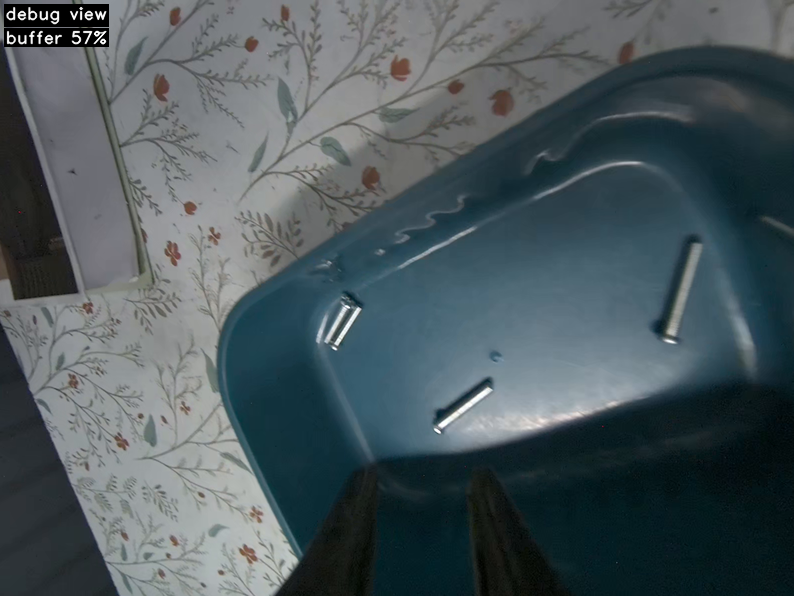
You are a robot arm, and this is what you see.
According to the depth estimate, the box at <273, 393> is 18.5 cm from the camera.
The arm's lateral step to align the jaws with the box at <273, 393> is 8.5 cm to the left.
